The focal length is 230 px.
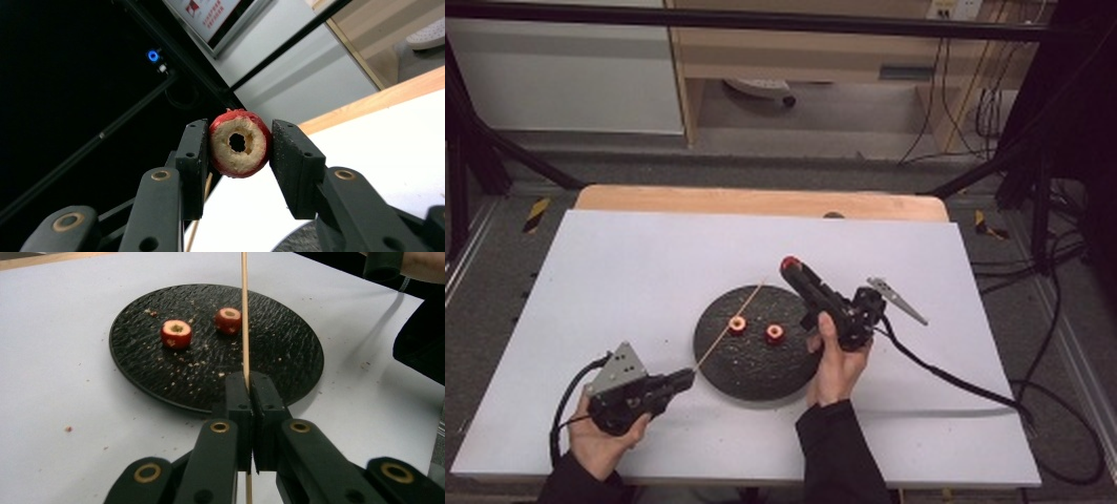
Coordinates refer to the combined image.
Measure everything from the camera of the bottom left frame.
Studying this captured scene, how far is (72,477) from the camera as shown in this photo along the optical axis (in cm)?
14.0

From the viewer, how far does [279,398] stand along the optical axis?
0.273ft

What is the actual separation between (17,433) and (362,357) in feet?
1.097

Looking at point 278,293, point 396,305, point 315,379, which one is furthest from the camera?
point 396,305

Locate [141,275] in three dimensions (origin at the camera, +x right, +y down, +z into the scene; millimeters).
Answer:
(-125, -157, 347)

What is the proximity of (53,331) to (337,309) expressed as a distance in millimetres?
376

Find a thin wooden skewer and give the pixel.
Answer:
[243, 315]

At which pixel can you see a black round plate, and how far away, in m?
(278,346), 0.244 m

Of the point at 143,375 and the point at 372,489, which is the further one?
the point at 143,375

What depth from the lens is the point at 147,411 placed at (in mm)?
181

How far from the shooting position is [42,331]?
232mm

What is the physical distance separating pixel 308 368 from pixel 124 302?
0.777 feet

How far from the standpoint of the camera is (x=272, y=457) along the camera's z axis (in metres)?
0.079

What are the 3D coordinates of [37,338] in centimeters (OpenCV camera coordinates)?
(-18.4, -3.9, 22.3)

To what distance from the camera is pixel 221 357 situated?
22.3 cm

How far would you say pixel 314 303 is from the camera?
1.163 feet

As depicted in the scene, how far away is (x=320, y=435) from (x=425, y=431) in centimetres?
20.5

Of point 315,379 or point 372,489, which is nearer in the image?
point 372,489

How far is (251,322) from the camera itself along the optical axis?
0.894 feet
